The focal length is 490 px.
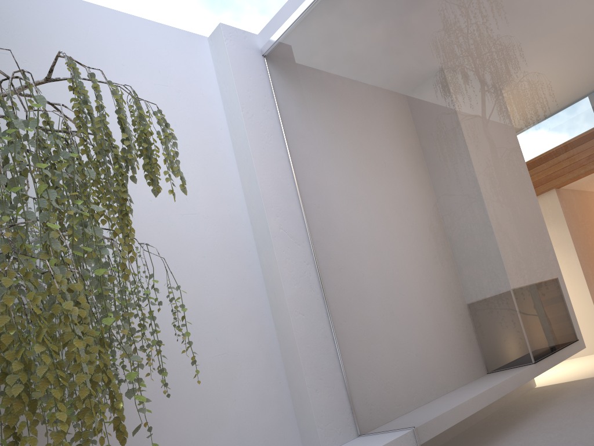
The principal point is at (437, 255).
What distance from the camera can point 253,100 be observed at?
3.37 m

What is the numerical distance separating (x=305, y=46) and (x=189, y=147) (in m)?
1.00

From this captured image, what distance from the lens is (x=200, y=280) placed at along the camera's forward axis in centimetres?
289

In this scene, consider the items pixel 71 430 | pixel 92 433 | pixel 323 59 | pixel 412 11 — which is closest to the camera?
pixel 92 433

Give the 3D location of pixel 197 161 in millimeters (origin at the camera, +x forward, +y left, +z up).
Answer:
(3116, 1525, 602)

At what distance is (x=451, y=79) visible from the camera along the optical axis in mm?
2566

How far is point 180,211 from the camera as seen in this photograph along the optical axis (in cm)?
293

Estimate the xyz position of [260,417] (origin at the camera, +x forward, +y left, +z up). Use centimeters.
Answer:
(291, 102, -96)

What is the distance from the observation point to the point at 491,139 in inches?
96.0

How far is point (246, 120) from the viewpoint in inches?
129

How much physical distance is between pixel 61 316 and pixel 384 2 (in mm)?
2434

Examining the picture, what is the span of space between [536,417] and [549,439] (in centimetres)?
11

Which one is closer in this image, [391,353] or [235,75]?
[391,353]

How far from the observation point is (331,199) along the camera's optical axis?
3.19 metres

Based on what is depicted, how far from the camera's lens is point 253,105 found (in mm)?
3355

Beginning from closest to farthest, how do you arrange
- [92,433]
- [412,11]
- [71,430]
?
[92,433]
[71,430]
[412,11]

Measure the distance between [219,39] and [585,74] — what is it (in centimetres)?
259

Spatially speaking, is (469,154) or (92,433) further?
(469,154)

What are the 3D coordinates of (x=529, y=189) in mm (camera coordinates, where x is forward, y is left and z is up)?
(2325, -450, 316)

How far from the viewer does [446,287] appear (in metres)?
2.66

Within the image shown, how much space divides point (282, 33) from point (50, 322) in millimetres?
2902

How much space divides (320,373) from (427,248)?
1.10 m

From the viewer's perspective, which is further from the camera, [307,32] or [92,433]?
[307,32]
